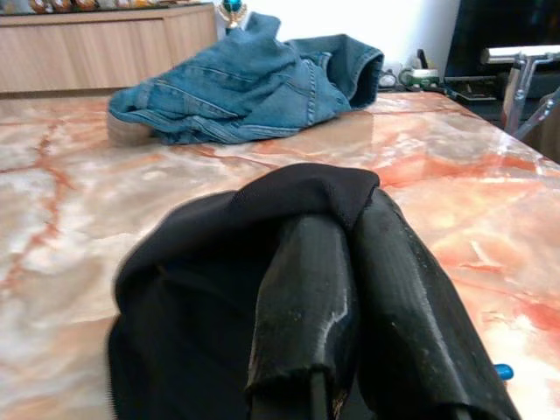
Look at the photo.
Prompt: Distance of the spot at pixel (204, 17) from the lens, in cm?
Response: Its depth is about 117.5 cm.

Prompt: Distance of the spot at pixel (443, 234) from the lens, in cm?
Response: Its depth is about 28.8 cm.

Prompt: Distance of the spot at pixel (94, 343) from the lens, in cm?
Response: Its depth is about 20.0 cm.

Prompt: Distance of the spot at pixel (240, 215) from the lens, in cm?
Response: Its depth is about 8.9 cm.

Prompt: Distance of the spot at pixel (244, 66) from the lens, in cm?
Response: Its depth is about 46.9 cm.

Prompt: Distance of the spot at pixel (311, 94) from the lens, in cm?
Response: Its depth is about 50.7 cm.

